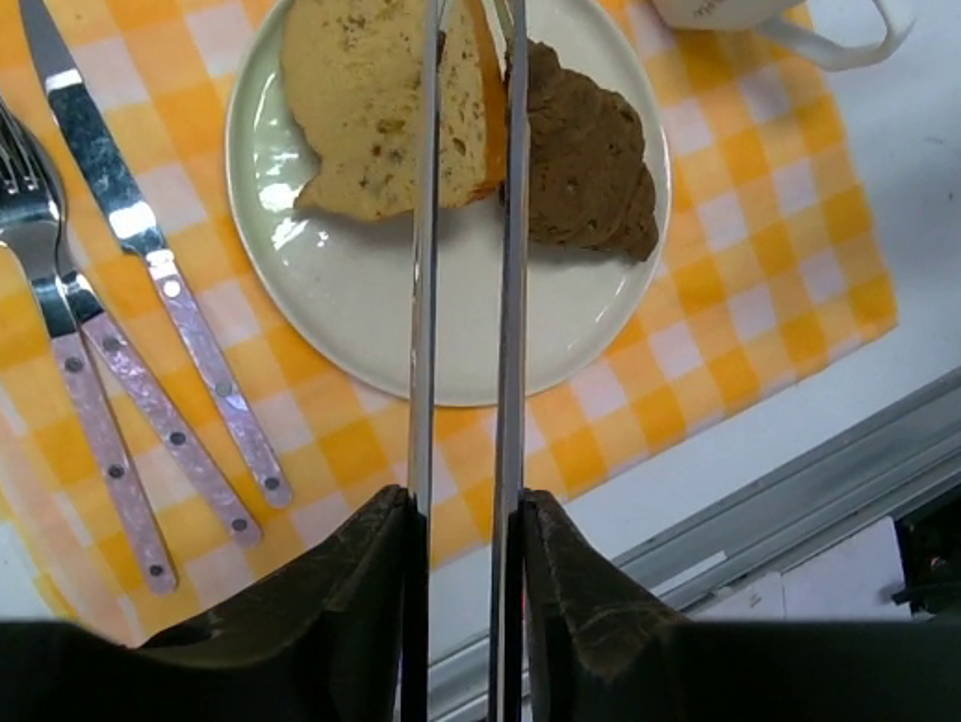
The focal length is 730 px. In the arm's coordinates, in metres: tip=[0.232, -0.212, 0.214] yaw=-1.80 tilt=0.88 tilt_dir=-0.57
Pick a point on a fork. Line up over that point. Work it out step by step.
Fork: pixel (25, 249)
Spot straight below the gripper: (324, 430)
Gap right in the picture ~ -0.115 m
Gap up in the picture ~ 0.075 m
Picture right, in the arm's axes = (cos(yaw), sin(yaw)) = (cos(-1.80), sin(-1.80)) = (-0.227, -0.974)
Picture up, in the arm's axes = (-sin(yaw), cos(yaw)) = (0.974, -0.227)
Move = gap right * picture right + gap up * picture up = -0.115 * (-0.227, -0.974) + 0.075 * (0.974, -0.227) = (0.099, 0.095) m
Goal = tip + move = (0.232, -0.212) + (0.099, 0.095) = (0.331, -0.117) m
Distance to move = sqrt(0.099**2 + 0.095**2) = 0.137 m
Lined up to begin with (within 0.02 m)? 0.137 >= 0.02, so no
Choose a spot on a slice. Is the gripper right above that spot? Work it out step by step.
Slice: pixel (379, 91)
Spot straight below the gripper: (324, 430)
Gap right in the picture ~ 0.015 m
Gap up in the picture ~ 0.135 m
Picture right, in the arm's axes = (cos(yaw), sin(yaw)) = (cos(-1.80), sin(-1.80)) = (-0.227, -0.974)
Picture up, in the arm's axes = (-sin(yaw), cos(yaw)) = (0.974, -0.227)
Move = gap right * picture right + gap up * picture up = 0.015 * (-0.227, -0.974) + 0.135 * (0.974, -0.227) = (0.128, -0.045) m
Goal = tip + move = (0.232, -0.212) + (0.128, -0.045) = (0.360, -0.257) m
Distance to move = sqrt(0.128**2 + (-0.045)**2) = 0.136 m
Lined up (within 0.02 m)? 0.136 >= 0.02, so no
